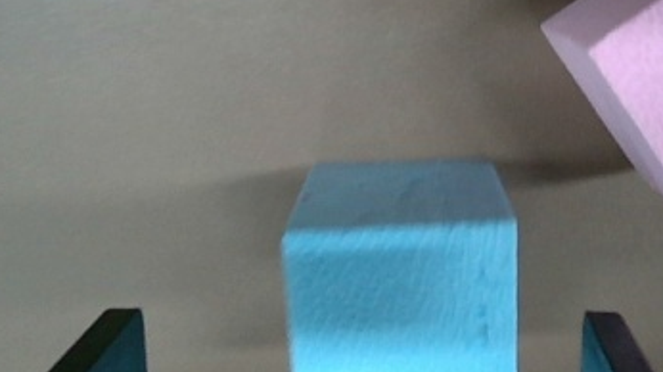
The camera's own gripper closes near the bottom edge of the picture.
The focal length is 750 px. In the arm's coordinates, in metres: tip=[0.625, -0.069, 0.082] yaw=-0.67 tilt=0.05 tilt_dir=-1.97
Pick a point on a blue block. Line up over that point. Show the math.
Blue block: at (397, 252)
Where the gripper would land: (367, 319)
Offset right in the image ≈ 0.008 m
Offset up in the image ≈ 0.017 m
Image right, in the arm's axes = (cos(yaw), sin(yaw)) = (cos(-0.67), sin(-0.67)) = (0.784, -0.621)
Image up, in the arm's axes = (-sin(yaw), cos(yaw)) = (0.621, 0.784)
Move = offset right × image right + offset up × image up = 0.008 × (0.784, -0.621) + 0.017 × (0.621, 0.784) = (0.017, 0.008) m
New position = tip + move = (0.625, -0.069) + (0.017, 0.008) = (0.642, -0.061) m
Distance to move = √(0.017² + 0.008²) = 0.019 m
Lined up already (within 0.02 m)? 0.019 < 0.02, so yes
